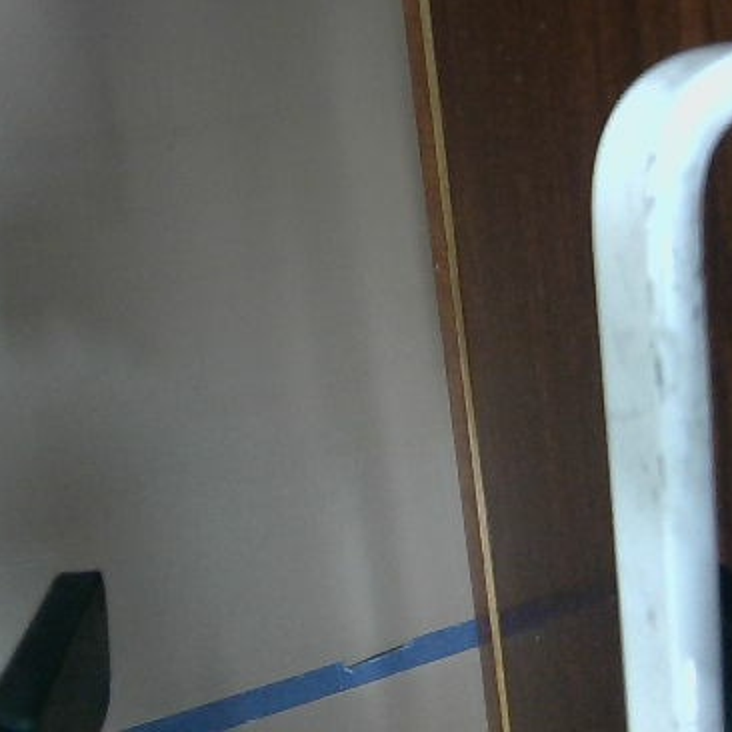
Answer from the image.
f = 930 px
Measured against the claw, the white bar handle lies right.
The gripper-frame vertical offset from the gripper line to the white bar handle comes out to 7.8 cm up.
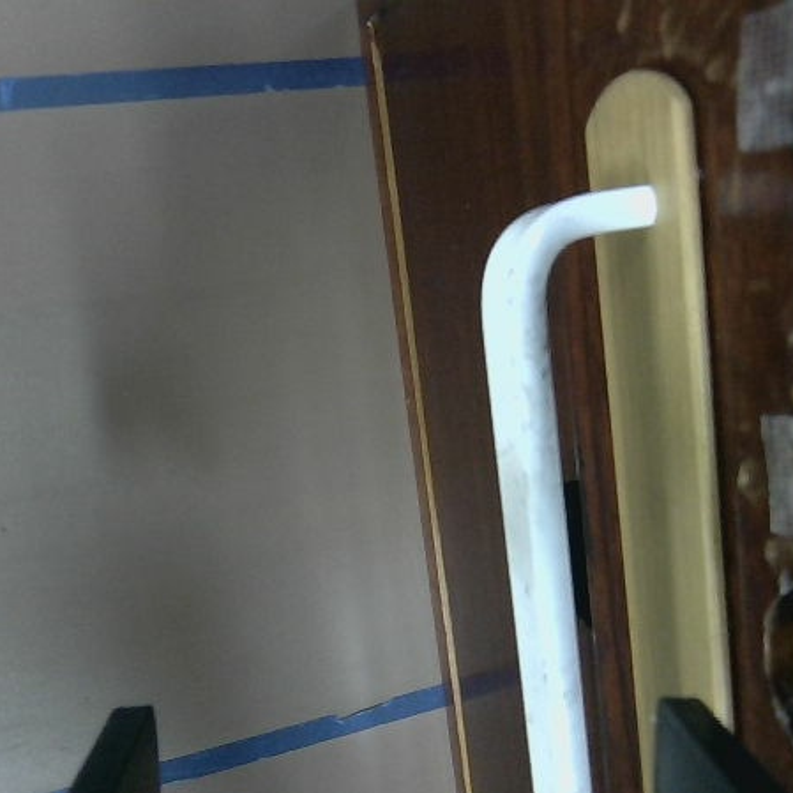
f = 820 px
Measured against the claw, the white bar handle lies right.
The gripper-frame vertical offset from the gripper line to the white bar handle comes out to 8.3 cm up.
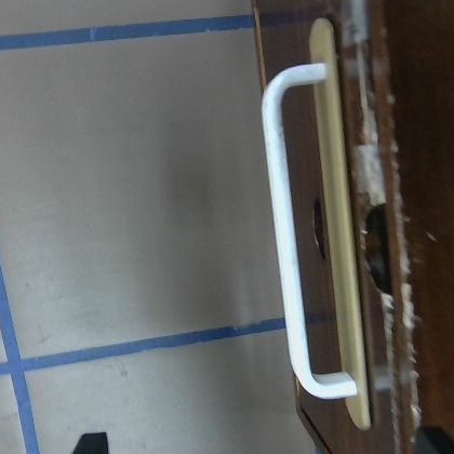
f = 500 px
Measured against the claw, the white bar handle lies right.
